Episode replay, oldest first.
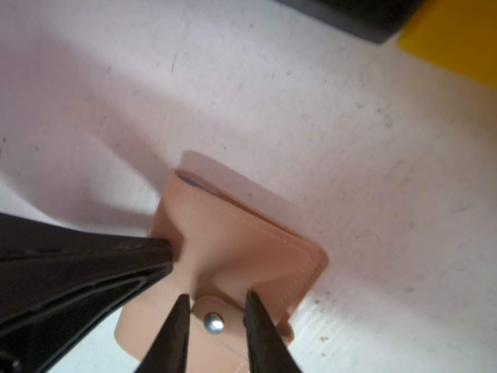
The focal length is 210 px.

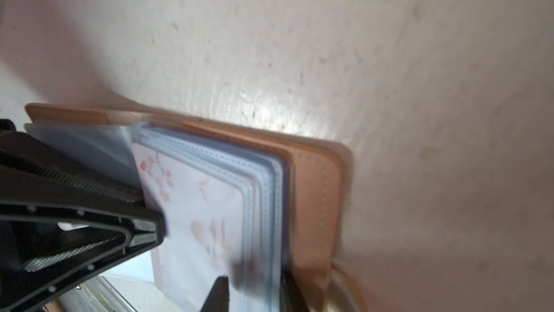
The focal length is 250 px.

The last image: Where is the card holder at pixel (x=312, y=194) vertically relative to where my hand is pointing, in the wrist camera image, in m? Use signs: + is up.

0.041

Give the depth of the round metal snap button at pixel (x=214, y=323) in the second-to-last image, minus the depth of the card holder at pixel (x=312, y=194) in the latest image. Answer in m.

0.021

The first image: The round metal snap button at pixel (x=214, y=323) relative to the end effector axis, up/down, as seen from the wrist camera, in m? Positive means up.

-0.010

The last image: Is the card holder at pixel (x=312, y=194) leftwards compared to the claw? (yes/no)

No

